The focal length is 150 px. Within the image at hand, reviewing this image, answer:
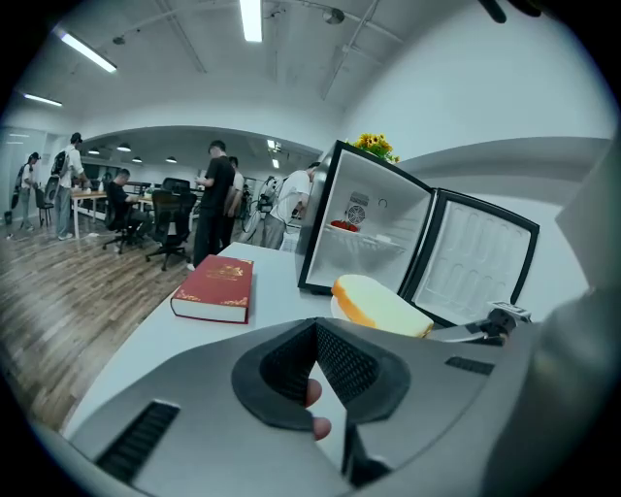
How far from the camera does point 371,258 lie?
2.329 feet

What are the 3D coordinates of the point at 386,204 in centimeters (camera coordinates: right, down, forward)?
(35.9, -20.7, 65.1)

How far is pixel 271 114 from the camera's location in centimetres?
197.0

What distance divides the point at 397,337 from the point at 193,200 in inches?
85.92

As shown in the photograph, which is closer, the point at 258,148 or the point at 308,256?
the point at 308,256

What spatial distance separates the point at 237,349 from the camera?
62mm

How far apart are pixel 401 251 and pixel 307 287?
1.336 feet

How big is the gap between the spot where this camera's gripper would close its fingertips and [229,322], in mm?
289

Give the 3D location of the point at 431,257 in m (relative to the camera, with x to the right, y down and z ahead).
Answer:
(0.418, 0.038, 0.433)

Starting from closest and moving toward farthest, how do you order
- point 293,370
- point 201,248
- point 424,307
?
point 293,370, point 424,307, point 201,248

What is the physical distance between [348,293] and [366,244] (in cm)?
54.6

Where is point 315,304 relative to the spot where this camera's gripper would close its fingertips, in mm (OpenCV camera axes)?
(3, 133, 346)

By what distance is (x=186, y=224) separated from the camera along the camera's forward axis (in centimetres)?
155.0

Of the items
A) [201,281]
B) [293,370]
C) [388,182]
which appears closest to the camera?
[293,370]

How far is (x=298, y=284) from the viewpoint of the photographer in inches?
18.06

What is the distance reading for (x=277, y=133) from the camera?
2.097 metres

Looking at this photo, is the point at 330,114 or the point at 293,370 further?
the point at 330,114

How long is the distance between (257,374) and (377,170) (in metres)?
0.531

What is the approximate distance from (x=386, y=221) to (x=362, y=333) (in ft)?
2.268

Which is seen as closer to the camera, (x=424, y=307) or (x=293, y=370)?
(x=293, y=370)

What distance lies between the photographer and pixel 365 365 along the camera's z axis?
0.193ft

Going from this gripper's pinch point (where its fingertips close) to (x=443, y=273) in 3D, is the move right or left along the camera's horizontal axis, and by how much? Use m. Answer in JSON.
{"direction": "right", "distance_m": 0.451}

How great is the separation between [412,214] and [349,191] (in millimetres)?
282

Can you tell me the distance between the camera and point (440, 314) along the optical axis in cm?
37.5

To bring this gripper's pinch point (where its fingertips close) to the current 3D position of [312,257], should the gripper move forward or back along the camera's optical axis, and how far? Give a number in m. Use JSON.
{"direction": "forward", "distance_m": 0.330}

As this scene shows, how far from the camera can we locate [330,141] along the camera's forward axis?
2.293m

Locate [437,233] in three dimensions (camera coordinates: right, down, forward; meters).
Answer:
(0.435, -0.048, 0.421)
